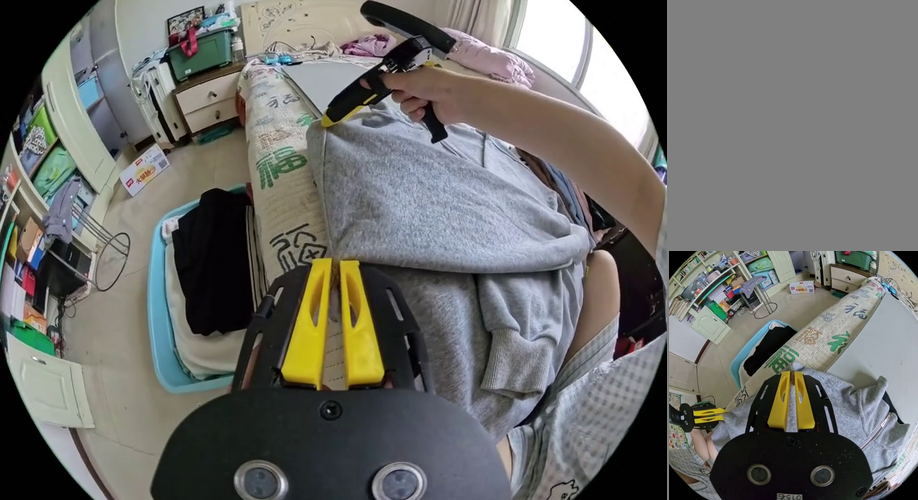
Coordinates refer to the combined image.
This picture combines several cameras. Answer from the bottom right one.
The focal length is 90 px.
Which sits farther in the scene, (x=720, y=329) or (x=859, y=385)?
(x=720, y=329)

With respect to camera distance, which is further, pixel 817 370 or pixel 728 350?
pixel 728 350

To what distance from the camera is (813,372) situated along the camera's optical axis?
0.686 feet

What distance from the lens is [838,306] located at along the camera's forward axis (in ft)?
1.03

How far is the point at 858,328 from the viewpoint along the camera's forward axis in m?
0.24

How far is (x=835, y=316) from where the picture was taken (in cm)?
29.5

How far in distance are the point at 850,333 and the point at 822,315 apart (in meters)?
0.15

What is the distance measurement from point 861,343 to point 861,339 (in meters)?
0.02

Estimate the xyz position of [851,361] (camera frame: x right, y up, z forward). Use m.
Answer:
(0.158, 0.040, 0.210)

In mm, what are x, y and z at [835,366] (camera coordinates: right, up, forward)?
(111, 25, 218)

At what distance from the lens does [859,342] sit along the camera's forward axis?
0.720ft

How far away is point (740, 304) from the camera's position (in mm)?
1391

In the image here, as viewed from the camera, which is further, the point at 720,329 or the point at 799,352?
the point at 720,329

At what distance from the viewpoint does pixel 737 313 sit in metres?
1.42

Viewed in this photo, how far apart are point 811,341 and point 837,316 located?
18.2cm

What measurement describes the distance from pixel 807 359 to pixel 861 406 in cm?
18.7

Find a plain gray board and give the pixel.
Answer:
(886, 347)

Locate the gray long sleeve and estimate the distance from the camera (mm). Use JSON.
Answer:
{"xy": [855, 403], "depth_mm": 167}

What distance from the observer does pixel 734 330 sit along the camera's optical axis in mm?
1252
